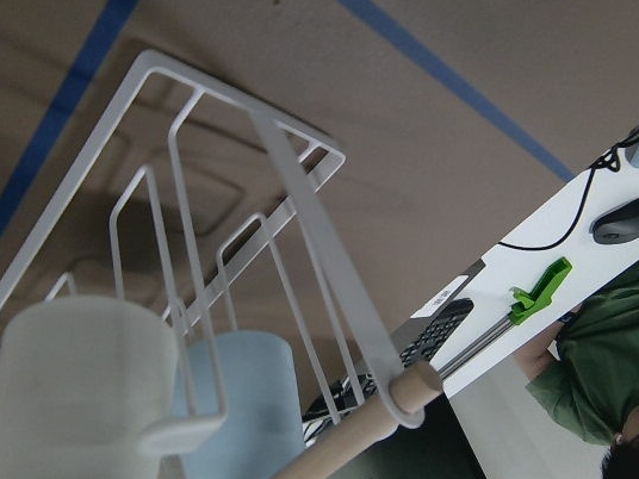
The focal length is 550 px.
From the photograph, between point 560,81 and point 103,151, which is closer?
point 103,151

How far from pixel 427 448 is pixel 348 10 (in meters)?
0.501

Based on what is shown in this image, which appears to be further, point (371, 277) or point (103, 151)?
point (371, 277)

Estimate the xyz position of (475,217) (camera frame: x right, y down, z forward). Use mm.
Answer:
(132, -19, 465)

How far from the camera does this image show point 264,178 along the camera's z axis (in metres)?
0.327

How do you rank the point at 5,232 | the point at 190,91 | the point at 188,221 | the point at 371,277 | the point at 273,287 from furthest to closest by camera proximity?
the point at 371,277, the point at 273,287, the point at 5,232, the point at 190,91, the point at 188,221

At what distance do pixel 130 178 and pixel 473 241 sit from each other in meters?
0.318

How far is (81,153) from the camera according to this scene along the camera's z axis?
0.265 metres

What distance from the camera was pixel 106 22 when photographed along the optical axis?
22.4cm

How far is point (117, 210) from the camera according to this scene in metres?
0.289

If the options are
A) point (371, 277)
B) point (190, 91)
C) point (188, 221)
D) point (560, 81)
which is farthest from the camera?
point (371, 277)

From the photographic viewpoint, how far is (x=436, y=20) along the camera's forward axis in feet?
0.949

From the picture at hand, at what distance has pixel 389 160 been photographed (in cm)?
36.3

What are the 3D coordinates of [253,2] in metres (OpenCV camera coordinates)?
(-0.029, -0.104, 0.243)

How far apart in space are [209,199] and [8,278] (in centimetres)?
11.6

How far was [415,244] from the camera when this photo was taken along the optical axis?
462mm

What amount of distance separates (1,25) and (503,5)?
243 millimetres

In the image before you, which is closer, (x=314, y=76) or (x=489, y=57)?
(x=314, y=76)

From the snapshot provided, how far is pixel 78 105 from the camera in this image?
0.813ft

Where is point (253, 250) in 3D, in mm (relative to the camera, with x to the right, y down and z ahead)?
(-44, 7, 363)

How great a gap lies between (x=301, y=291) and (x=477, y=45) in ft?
0.746

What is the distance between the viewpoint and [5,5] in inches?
8.09

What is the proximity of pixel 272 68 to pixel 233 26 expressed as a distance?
3.1cm
